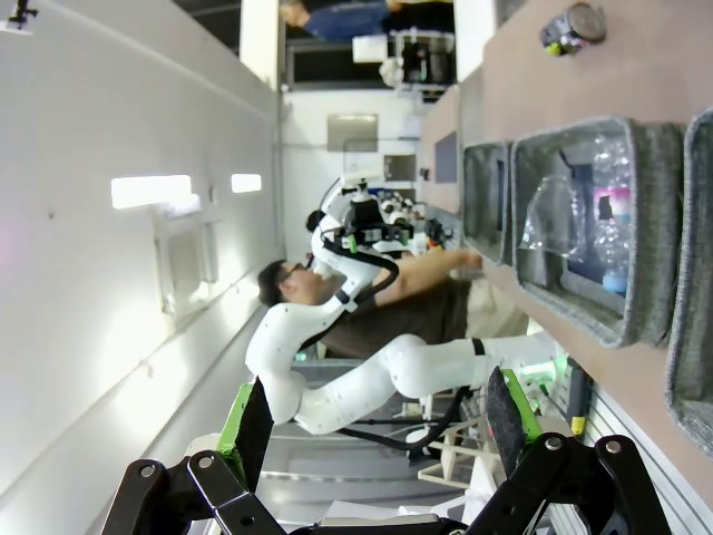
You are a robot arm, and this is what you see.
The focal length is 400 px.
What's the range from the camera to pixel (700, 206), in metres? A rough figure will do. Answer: 0.20
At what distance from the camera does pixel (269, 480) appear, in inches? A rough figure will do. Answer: 143
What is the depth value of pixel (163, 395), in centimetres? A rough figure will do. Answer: 254
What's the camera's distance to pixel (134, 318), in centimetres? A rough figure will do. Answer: 230
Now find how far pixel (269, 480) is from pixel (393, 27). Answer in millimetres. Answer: 4267
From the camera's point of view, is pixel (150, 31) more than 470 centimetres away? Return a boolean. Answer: false
